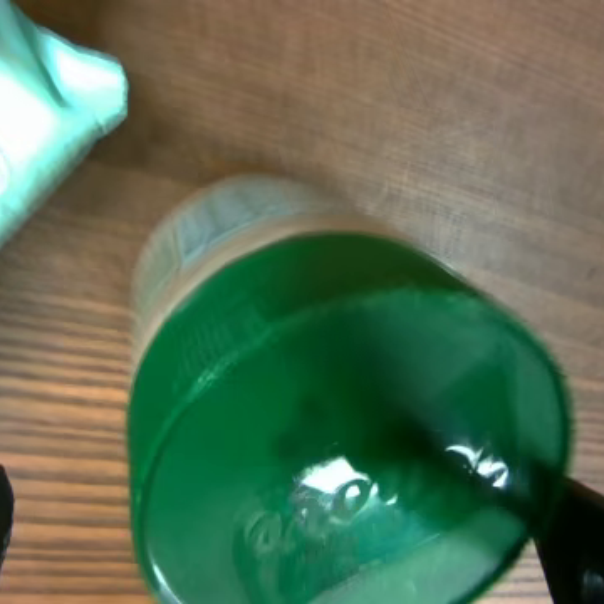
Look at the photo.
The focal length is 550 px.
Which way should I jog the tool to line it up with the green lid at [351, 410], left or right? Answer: From what I can see, right.
